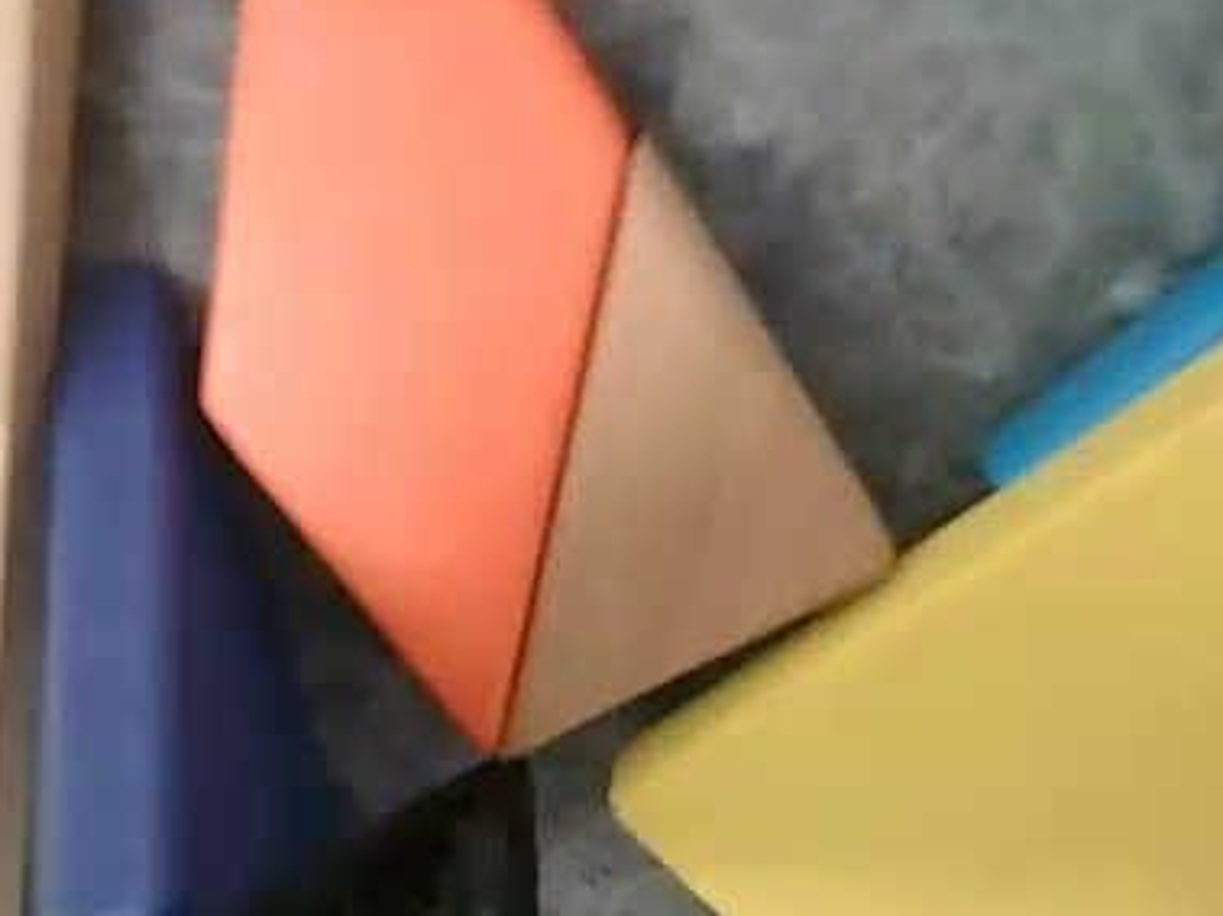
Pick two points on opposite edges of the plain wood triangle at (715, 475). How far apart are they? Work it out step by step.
True size ≈ 2.3 cm
Opposite edges: (572, 444), (875, 510)
Apparent size = √((875 - 572)² + (510 - 444)²) = 310 px
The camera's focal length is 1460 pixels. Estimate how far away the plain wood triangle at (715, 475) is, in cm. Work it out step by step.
Distance from the camera = focal length × true size / apparent size = 1460 × 2.3 / 310 = 10.8 cm
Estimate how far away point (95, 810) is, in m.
0.093
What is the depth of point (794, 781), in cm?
11.4
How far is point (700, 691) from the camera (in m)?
0.120
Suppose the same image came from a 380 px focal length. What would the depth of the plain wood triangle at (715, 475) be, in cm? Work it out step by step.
Distance from the camera = focal length × true size / apparent size = 380 × 2.3 / 310 = 2.8 cm
